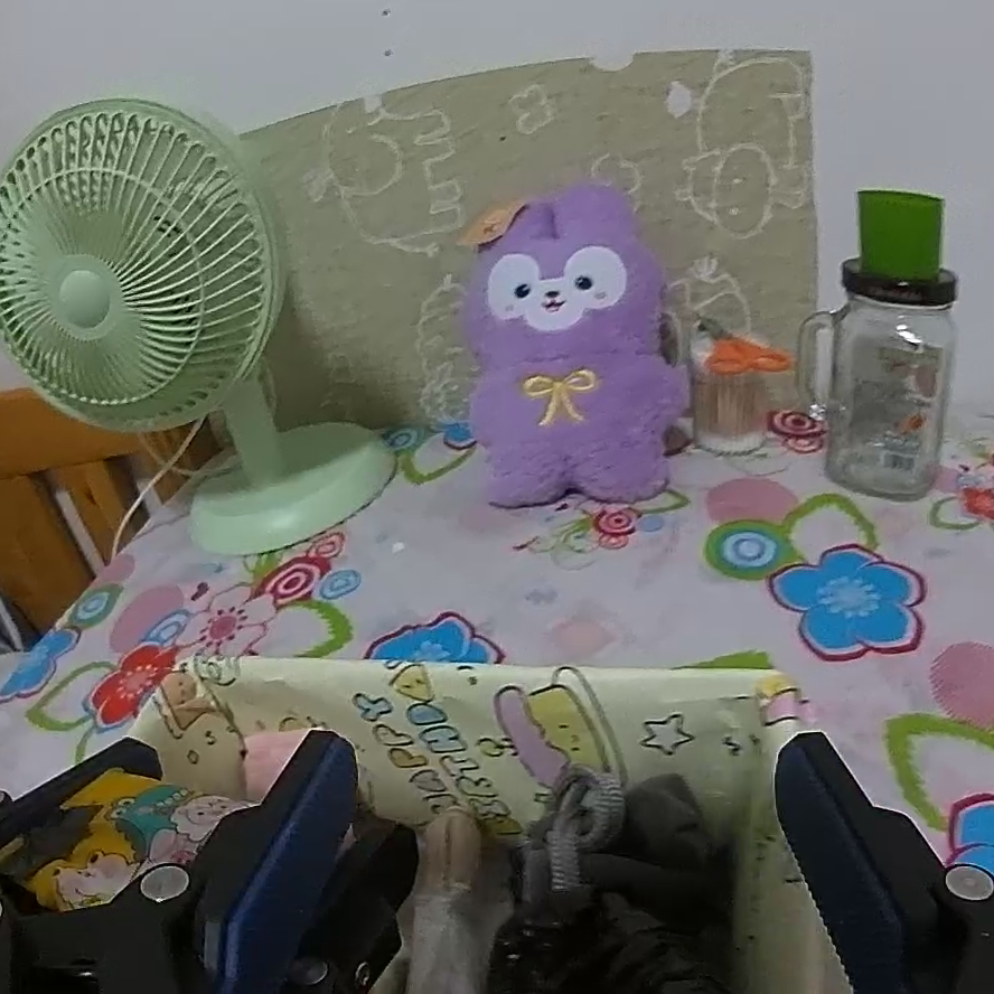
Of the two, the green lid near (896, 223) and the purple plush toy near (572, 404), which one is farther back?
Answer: purple plush toy
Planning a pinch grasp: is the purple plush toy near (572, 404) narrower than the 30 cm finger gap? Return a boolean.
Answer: true
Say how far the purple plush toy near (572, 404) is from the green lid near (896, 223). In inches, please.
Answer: 9
